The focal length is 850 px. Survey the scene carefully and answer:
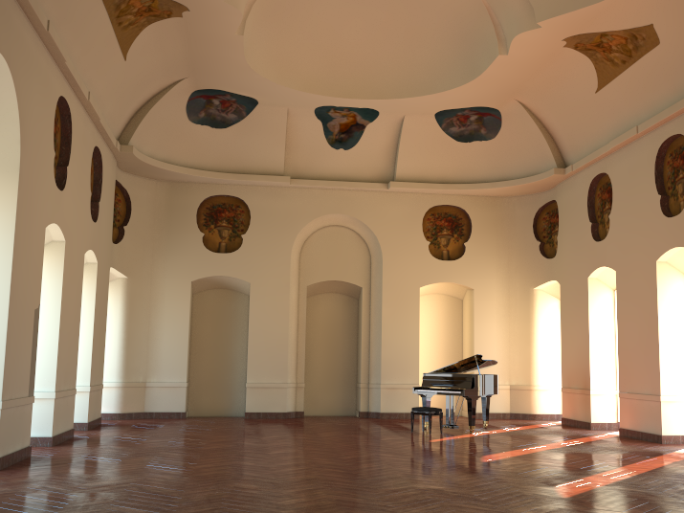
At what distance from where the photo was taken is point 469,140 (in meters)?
19.4

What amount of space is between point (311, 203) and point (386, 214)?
1.81 m

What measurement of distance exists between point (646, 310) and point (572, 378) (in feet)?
12.0

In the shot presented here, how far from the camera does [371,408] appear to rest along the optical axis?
1979 cm

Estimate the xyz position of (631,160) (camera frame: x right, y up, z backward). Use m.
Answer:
(5.29, 1.75, -15.18)

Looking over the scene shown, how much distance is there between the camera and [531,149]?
18.7m

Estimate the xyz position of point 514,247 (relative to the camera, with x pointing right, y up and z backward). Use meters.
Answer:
(4.15, 0.22, -20.25)

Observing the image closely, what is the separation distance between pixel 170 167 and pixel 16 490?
10907 mm

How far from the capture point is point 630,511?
740cm

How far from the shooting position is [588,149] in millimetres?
17012

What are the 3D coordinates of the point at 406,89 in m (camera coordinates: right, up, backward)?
(1.35, 3.52, -17.75)

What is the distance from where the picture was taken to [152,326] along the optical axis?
62.9ft

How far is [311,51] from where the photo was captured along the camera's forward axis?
1732 cm

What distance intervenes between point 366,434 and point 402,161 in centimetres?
705

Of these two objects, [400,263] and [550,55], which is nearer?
[550,55]

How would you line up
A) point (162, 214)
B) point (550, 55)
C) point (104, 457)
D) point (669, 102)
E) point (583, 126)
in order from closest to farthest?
point (104, 457)
point (669, 102)
point (550, 55)
point (583, 126)
point (162, 214)

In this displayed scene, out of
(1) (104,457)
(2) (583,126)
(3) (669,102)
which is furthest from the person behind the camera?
(2) (583,126)

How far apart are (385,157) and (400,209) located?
1.28m

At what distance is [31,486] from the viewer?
8.76 meters

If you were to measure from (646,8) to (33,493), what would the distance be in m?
10.6

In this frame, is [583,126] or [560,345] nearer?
[583,126]

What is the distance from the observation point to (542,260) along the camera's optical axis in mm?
19662

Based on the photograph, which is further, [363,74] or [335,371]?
[335,371]
